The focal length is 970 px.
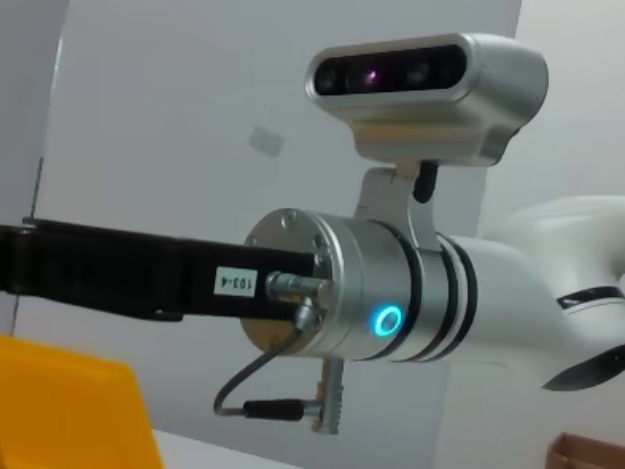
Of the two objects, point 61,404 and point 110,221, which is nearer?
point 61,404

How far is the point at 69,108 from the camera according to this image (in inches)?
34.01

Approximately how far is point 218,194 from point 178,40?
0.143 meters

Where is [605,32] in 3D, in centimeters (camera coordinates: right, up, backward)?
(79.3, 55.1, -272.6)

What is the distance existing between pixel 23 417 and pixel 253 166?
1.396 ft

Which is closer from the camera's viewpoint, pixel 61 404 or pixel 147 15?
pixel 61 404

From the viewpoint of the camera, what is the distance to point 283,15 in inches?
34.13

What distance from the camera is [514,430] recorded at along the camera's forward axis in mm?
3031

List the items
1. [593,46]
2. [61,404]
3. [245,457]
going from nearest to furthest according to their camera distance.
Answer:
[61,404] < [245,457] < [593,46]

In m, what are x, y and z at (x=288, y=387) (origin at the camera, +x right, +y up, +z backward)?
(-0.022, -0.139, -0.882)

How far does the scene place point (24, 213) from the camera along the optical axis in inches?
33.32

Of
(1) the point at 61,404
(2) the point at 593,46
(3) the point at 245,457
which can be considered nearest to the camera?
(1) the point at 61,404

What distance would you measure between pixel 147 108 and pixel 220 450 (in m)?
0.310

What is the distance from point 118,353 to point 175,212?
14.0 centimetres

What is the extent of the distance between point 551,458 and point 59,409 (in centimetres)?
276.1

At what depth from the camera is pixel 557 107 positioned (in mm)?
2744

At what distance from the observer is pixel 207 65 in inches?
34.12

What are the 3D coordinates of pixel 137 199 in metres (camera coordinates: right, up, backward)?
(-0.159, 0.032, -0.870)

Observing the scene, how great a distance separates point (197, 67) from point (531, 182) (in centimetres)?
202.4

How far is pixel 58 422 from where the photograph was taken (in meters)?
0.485

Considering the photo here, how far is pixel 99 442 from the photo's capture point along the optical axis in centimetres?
48.2

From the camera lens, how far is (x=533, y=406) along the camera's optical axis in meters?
3.025

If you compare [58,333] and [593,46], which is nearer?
[58,333]
